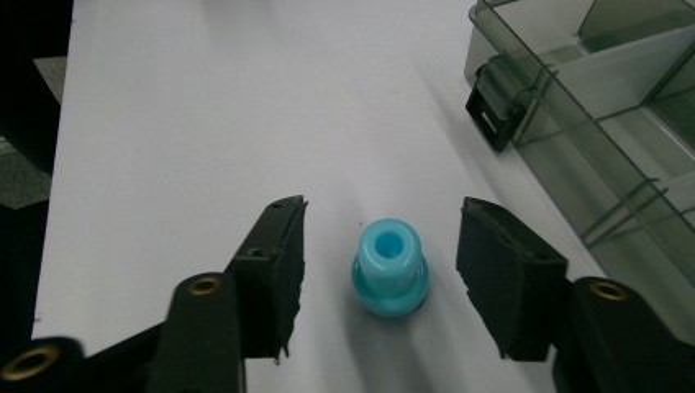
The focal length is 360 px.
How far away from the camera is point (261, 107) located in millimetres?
182

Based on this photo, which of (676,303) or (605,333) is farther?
(676,303)

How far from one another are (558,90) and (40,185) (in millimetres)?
1394

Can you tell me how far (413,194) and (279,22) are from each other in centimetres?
14.3

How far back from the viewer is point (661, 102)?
5.89 inches

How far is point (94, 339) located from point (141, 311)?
19 millimetres

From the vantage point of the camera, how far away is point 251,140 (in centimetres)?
17.2

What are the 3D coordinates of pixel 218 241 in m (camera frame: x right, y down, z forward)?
(-0.053, 0.019, 0.146)

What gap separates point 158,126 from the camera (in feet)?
0.598

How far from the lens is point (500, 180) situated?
5.80 inches

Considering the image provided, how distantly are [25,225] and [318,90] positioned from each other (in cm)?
28.5

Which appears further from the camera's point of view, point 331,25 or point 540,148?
point 331,25

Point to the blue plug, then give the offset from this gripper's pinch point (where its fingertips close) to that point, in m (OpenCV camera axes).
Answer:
[390, 267], offset (0.003, 0.013, -0.017)

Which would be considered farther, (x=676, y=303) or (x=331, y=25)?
(x=331, y=25)

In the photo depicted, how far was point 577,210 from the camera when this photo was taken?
126 millimetres

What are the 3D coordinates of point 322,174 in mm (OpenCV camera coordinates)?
(-11, -10, 158)

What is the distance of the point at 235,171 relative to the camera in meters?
0.164

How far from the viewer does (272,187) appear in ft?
0.515
